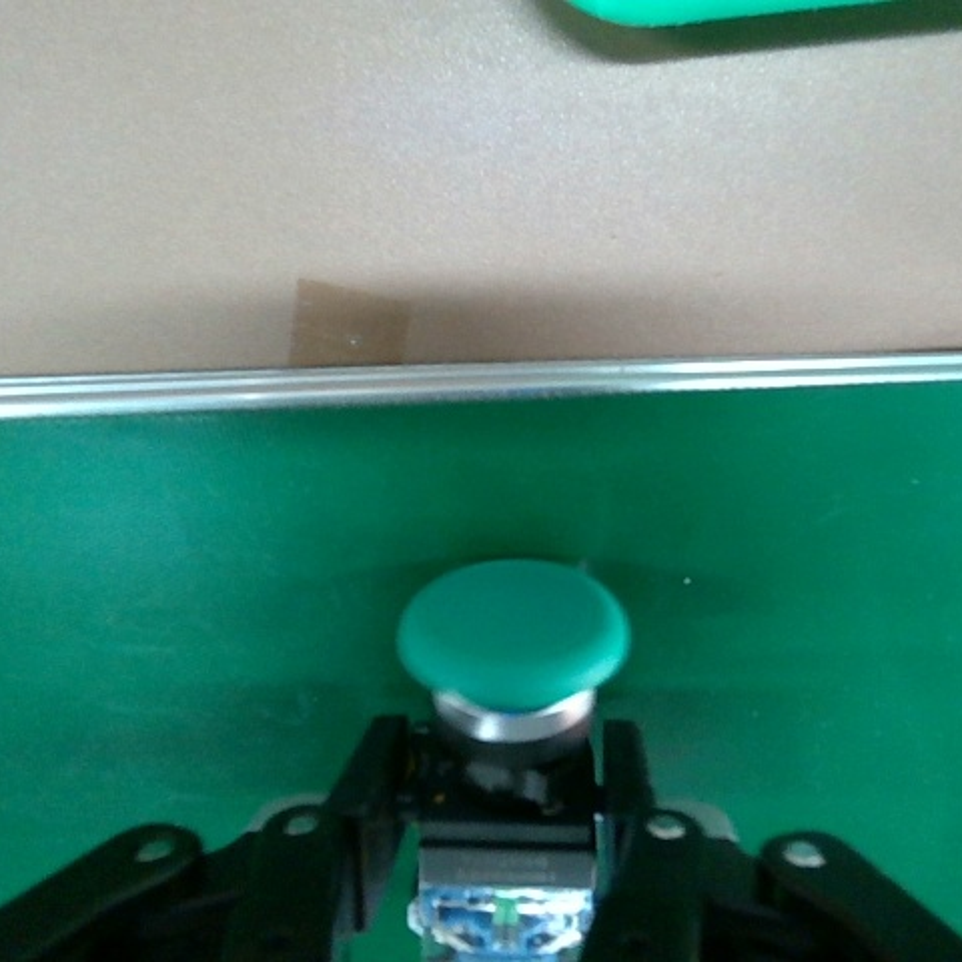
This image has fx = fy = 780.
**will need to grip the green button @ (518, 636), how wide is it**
1.6 inches

